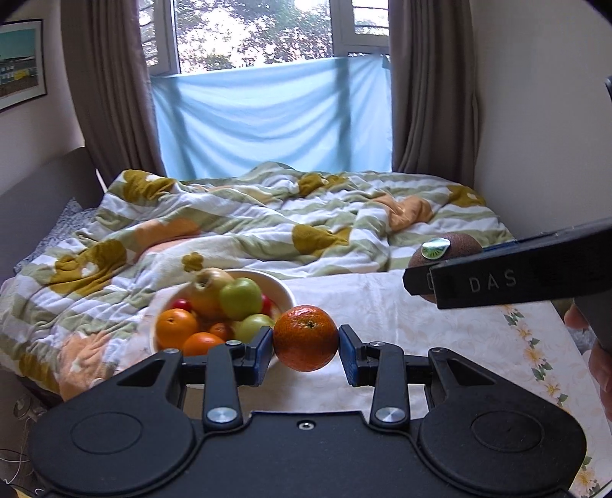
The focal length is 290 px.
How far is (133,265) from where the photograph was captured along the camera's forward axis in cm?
84.7

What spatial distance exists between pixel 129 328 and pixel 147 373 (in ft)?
2.210

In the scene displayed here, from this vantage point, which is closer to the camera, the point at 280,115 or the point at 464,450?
the point at 464,450

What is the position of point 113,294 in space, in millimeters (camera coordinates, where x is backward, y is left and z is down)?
(-732, 595, 83)

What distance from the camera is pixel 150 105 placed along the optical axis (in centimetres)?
111.6

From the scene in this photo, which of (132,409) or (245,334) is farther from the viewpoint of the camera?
(245,334)

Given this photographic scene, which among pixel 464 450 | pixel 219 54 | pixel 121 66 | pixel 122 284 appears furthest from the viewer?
pixel 219 54

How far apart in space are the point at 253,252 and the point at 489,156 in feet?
3.787

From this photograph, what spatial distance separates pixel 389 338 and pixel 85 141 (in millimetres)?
1766

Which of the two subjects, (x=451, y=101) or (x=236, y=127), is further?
(x=236, y=127)

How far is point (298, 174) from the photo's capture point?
125.3cm

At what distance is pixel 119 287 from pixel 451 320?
893 millimetres

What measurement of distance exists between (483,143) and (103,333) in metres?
1.673

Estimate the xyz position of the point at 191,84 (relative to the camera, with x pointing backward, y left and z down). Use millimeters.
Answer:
(-1214, 620, -991)

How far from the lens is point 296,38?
112.9 cm

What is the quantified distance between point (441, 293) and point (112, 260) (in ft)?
3.361

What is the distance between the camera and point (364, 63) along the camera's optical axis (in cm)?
118.0

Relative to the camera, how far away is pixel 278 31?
1.099 m

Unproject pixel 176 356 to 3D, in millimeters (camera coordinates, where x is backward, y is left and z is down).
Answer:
(-92, 47, 32)

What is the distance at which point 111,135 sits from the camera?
1143mm

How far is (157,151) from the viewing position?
129.5 cm

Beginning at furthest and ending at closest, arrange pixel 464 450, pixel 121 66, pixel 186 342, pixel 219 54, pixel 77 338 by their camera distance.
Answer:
pixel 219 54 > pixel 121 66 > pixel 77 338 > pixel 186 342 > pixel 464 450

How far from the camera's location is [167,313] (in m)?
0.321
